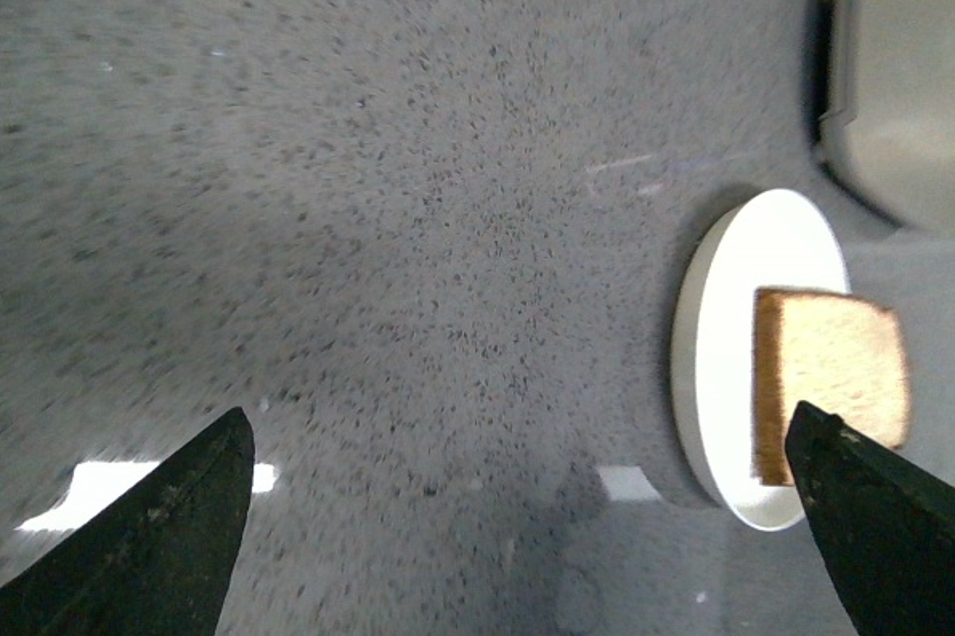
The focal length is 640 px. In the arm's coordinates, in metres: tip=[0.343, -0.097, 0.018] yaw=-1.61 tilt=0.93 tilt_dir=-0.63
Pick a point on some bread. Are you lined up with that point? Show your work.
Bread: at (827, 349)
Going straight down, the gripper lands at: (265, 427)
Error right in the picture ≈ 0.305 m
Error up in the picture ≈ 0.053 m
Picture right, in the arm's axes = (cos(yaw), sin(yaw)) = (cos(-1.61), sin(-1.61)) = (-0.039, -0.999)
Picture up, in the arm's axes = (-sin(yaw), cos(yaw)) = (0.999, -0.039)
Move = error right × picture right + error up × picture up = 0.305 × (-0.039, -0.999) + 0.053 × (0.999, -0.039) = (0.041, -0.307) m
Goal = tip + move = (0.343, -0.097) + (0.041, -0.307) = (0.384, -0.404) m
Length of the move = √(0.041² + (-0.307)²) = 0.310 m
Lined up (within 0.02 m)? 0.310 ≥ 0.02, so no
